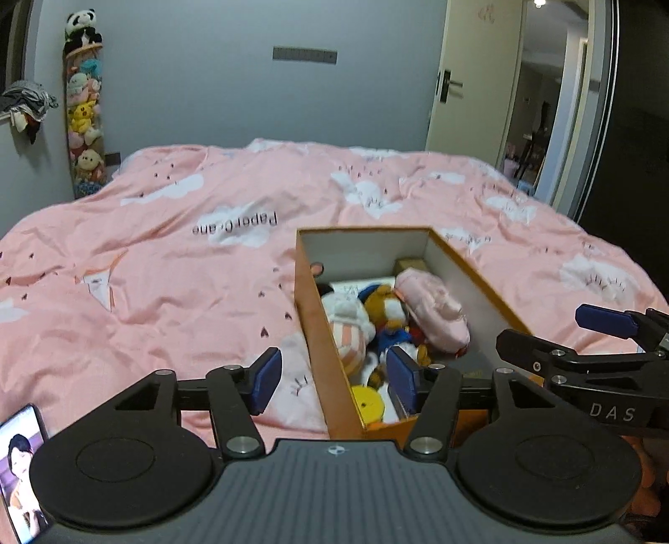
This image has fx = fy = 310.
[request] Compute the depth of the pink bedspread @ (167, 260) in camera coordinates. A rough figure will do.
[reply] Approximately 44 cm
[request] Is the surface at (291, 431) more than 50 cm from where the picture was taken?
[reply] No
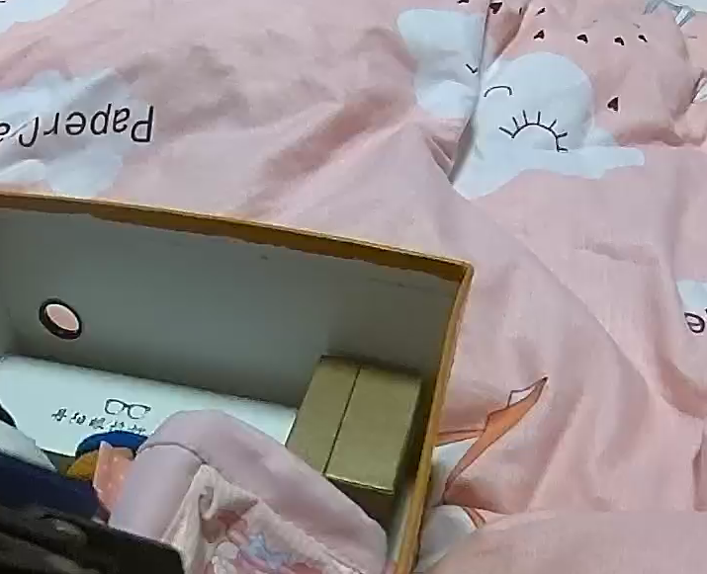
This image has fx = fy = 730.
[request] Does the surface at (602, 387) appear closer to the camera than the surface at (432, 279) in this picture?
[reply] No
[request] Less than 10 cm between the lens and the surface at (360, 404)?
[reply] No
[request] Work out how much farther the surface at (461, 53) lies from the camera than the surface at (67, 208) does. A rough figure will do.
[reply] Approximately 23 cm
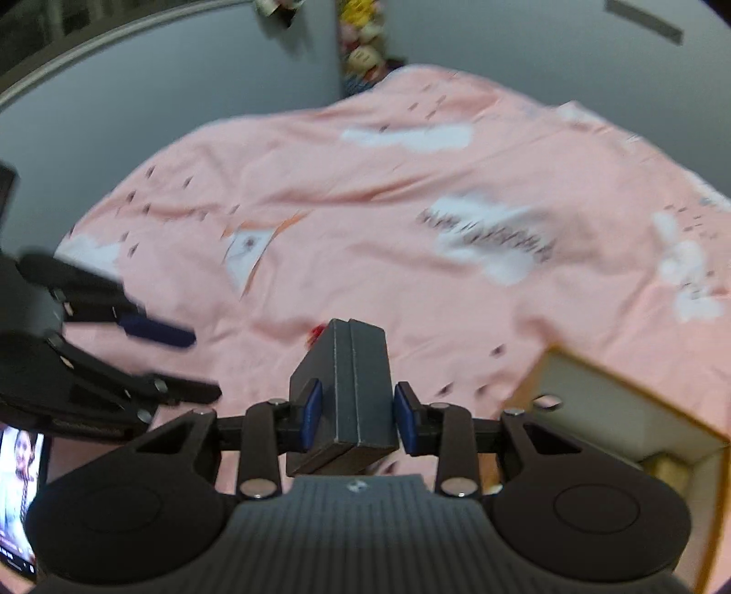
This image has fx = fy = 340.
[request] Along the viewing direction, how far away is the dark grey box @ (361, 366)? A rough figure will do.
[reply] Approximately 14 cm
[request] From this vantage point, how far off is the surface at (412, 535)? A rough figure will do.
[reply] Approximately 4 cm
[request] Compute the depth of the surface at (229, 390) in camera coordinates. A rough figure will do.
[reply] Approximately 28 cm
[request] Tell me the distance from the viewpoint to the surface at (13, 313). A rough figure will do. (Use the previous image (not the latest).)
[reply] Approximately 32 cm
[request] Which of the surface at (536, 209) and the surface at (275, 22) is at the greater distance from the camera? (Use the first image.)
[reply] The surface at (275, 22)
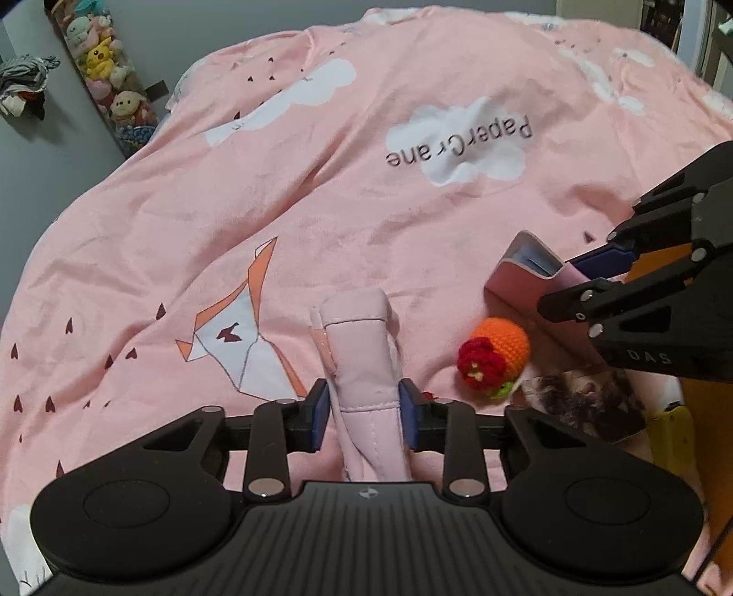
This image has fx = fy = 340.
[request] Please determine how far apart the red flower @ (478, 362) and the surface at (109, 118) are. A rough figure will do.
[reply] Approximately 186 cm
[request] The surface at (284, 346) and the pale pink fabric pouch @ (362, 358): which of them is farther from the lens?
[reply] The surface at (284, 346)
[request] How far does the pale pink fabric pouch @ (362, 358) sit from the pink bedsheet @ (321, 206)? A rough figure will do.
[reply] Approximately 17 cm
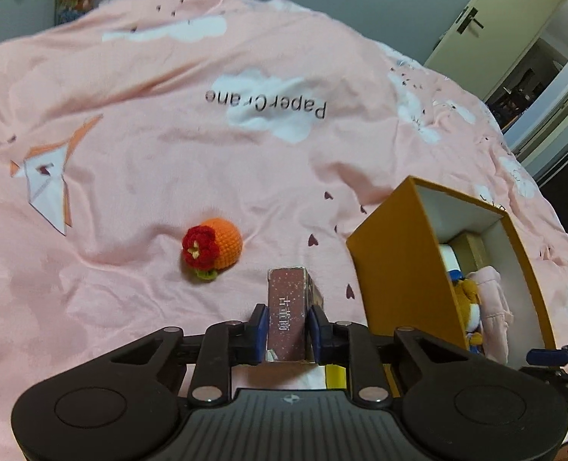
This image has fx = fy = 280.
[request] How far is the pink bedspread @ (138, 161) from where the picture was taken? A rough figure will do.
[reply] Approximately 23 cm
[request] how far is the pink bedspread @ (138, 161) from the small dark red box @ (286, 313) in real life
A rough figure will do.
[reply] Approximately 19 cm
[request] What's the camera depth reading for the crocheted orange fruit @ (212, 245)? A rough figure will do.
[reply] Approximately 20 cm
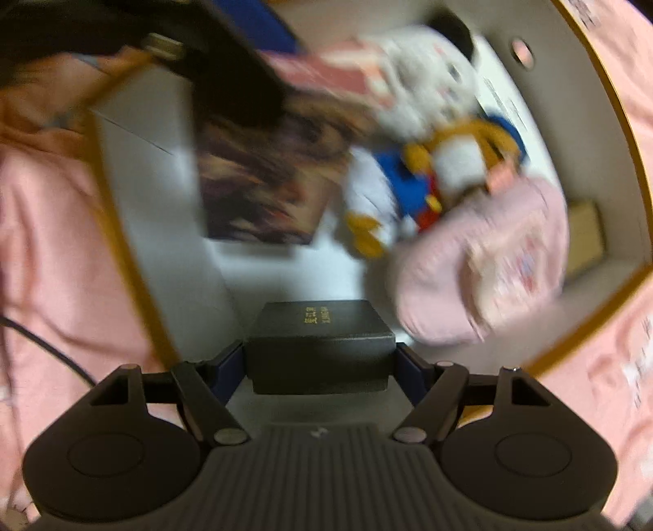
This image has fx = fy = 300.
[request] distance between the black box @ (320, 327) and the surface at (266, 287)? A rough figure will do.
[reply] Approximately 8 cm
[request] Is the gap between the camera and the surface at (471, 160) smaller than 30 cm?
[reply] Yes
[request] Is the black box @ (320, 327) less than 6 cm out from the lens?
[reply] No
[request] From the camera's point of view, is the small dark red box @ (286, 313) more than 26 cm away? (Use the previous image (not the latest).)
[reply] No
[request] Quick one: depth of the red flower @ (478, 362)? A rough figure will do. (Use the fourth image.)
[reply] Approximately 18 cm
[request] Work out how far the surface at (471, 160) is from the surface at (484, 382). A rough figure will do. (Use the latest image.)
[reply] Approximately 12 cm
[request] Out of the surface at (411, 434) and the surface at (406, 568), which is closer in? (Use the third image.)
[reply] The surface at (406, 568)
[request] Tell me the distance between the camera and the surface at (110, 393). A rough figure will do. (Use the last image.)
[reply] Approximately 7 cm
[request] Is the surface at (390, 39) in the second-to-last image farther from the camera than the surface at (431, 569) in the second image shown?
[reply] Yes
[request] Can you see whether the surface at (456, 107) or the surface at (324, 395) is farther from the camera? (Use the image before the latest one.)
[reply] The surface at (456, 107)
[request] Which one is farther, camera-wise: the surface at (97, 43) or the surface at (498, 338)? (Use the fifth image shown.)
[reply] The surface at (97, 43)
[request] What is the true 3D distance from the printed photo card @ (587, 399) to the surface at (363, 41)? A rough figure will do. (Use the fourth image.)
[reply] Approximately 49 cm
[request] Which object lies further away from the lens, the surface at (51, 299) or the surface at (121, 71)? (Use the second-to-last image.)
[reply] The surface at (121, 71)
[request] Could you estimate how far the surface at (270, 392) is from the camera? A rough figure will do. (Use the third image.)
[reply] Approximately 28 cm
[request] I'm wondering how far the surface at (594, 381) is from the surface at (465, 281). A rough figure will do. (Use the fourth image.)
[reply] Approximately 11 cm
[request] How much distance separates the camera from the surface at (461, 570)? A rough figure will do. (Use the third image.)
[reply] Approximately 4 cm
